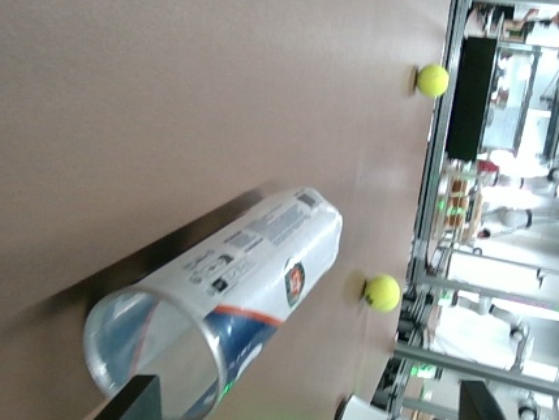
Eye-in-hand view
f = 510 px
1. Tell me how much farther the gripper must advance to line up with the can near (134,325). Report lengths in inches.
3.9 inches.
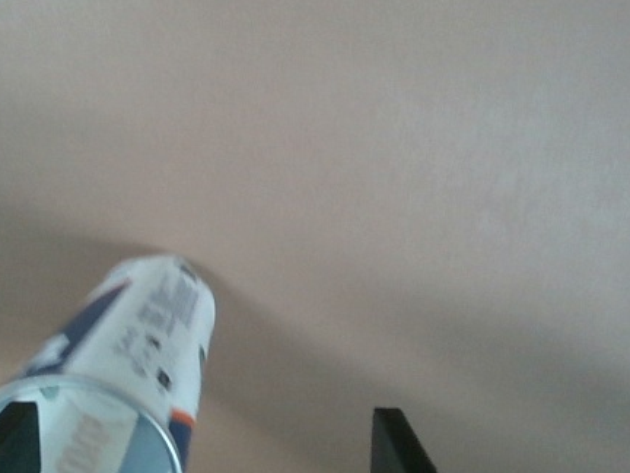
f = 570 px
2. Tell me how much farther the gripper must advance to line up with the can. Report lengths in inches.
0.7 inches.
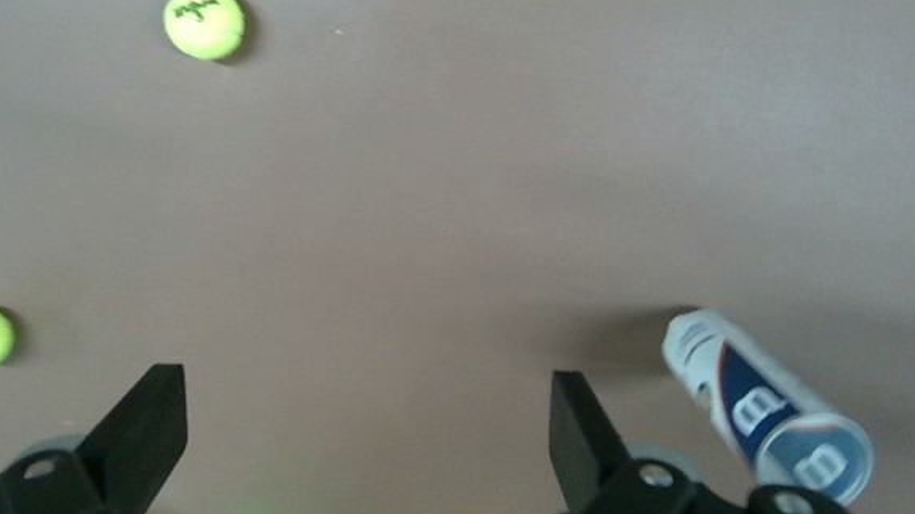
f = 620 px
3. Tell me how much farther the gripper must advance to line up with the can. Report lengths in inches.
10.7 inches.
